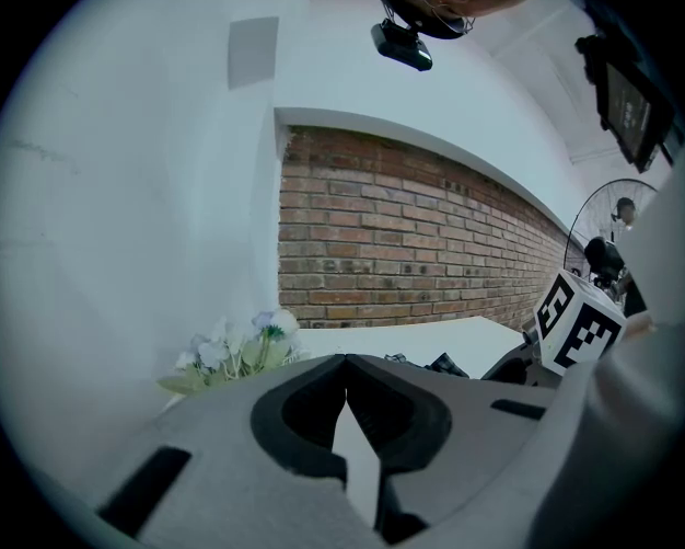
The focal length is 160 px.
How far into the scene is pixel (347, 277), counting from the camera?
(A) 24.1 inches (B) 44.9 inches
A
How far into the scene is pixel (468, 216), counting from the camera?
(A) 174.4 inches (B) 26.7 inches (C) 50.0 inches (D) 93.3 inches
B
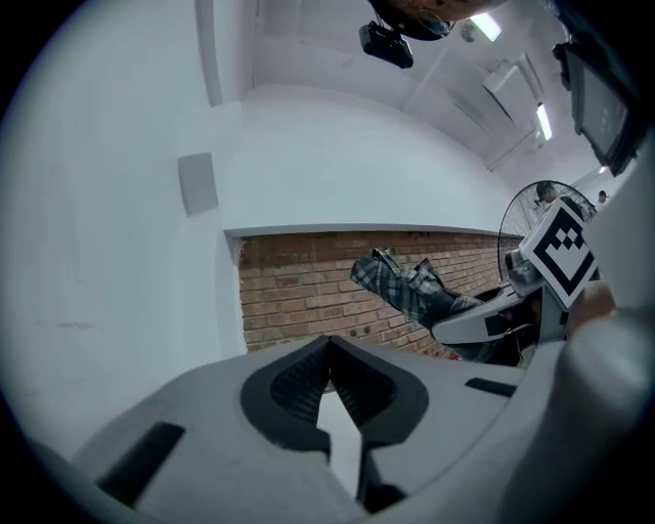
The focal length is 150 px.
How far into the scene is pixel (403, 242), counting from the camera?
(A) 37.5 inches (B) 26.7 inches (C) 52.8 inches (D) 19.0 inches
A
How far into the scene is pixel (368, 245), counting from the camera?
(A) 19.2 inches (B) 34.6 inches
B
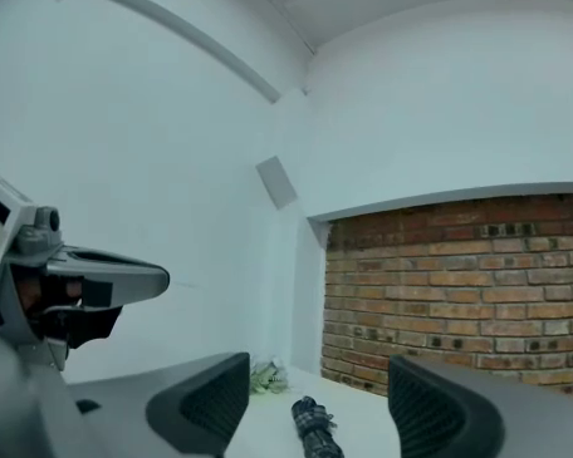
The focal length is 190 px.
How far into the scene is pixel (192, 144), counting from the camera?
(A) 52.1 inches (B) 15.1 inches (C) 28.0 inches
C
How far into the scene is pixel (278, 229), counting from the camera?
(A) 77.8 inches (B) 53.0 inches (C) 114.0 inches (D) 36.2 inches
D
